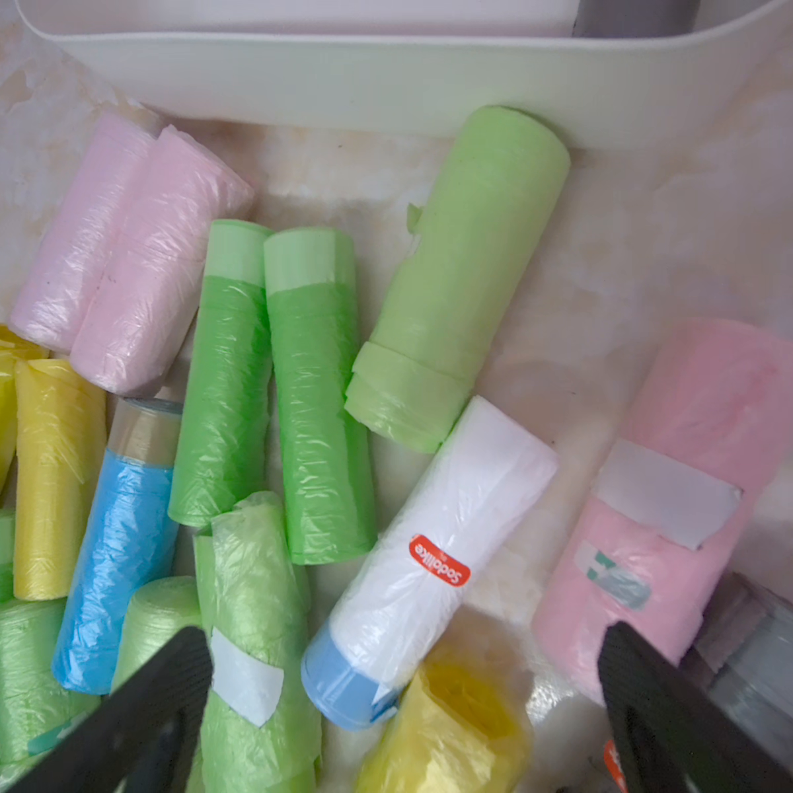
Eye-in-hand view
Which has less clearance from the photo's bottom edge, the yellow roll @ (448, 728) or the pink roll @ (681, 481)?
The yellow roll.
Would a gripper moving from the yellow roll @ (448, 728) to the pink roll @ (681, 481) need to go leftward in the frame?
No.
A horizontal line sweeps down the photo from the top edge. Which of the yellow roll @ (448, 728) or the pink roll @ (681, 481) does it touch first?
The pink roll.
